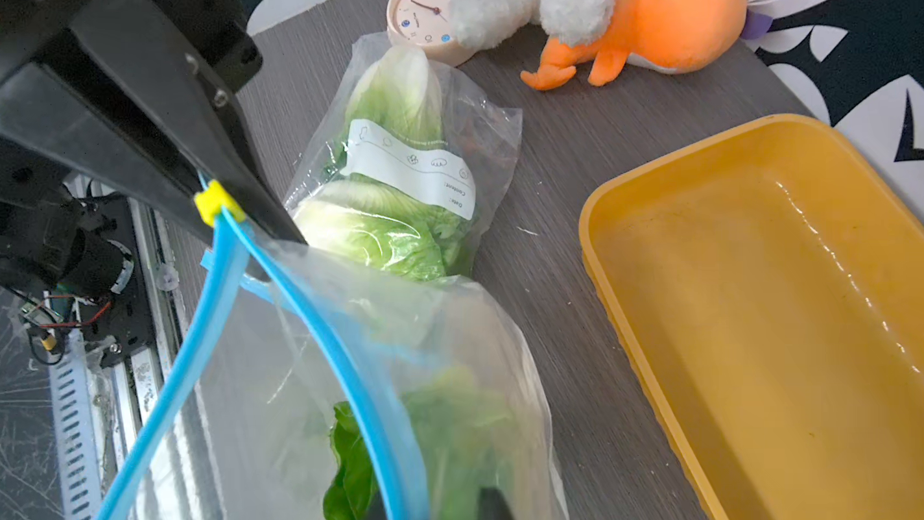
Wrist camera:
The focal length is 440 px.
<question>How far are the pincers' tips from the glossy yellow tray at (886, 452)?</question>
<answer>44 cm</answer>
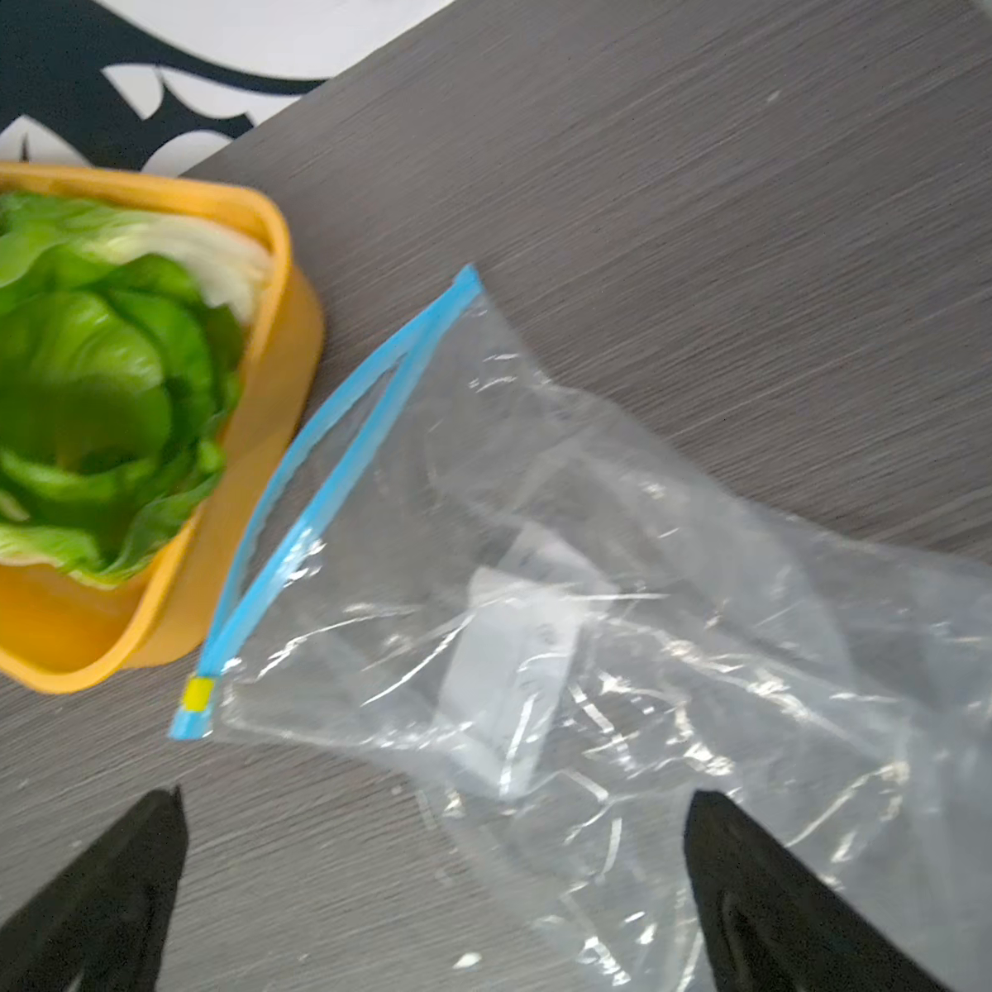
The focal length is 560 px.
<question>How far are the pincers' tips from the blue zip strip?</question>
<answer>17 cm</answer>
